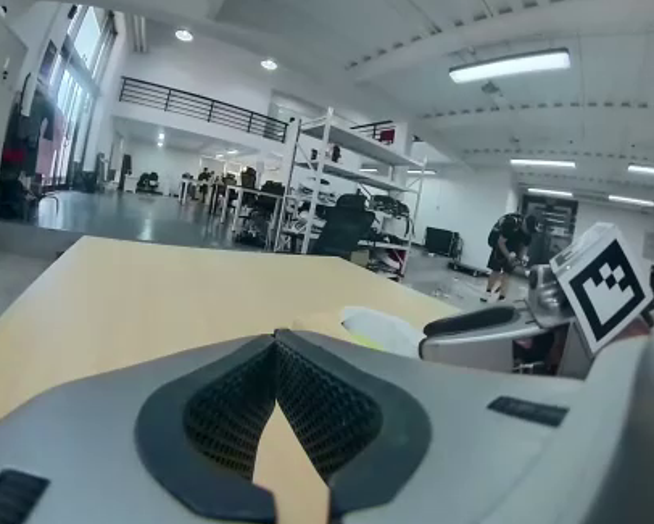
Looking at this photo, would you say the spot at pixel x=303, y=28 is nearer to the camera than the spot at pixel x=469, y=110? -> yep
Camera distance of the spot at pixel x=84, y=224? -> around 1.67 meters
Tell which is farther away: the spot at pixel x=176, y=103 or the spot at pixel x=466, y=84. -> the spot at pixel x=176, y=103
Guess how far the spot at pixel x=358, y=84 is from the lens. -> around 2.77 meters
